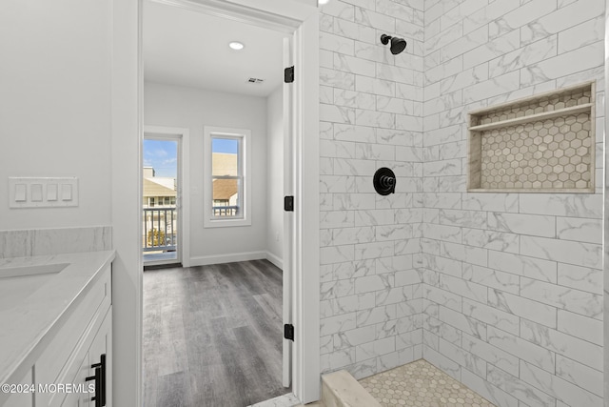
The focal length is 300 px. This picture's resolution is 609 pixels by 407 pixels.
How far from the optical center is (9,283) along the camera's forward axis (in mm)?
1037

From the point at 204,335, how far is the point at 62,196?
5.65 feet

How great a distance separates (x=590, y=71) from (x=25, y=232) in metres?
2.47

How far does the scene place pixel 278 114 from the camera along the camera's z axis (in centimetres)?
476

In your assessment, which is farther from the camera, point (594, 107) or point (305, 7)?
point (305, 7)

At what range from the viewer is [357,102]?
6.11 ft

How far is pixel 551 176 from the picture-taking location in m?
1.45

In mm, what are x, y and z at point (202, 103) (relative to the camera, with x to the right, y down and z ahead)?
(-1673, -1634, 4840)

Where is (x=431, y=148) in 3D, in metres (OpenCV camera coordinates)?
(0.87, -0.38, 2.04)

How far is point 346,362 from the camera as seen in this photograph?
1839 mm

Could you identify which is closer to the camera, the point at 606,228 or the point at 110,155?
the point at 606,228

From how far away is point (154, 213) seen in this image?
5441 mm

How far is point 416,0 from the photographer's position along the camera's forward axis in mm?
2074

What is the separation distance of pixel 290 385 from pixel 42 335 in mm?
1672

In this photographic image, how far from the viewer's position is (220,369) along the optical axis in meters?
2.06

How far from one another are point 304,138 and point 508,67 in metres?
1.15

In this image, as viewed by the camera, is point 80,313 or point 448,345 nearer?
point 80,313

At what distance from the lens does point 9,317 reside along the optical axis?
601mm

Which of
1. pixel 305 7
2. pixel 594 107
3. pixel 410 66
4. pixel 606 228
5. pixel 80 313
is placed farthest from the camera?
pixel 410 66

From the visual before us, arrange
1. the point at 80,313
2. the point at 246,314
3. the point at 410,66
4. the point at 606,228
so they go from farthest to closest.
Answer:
the point at 246,314, the point at 410,66, the point at 80,313, the point at 606,228

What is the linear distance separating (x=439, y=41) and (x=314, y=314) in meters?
1.95

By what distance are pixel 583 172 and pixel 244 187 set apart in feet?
15.0

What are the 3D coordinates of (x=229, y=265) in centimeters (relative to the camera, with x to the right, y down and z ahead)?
(-123, 102, 489)
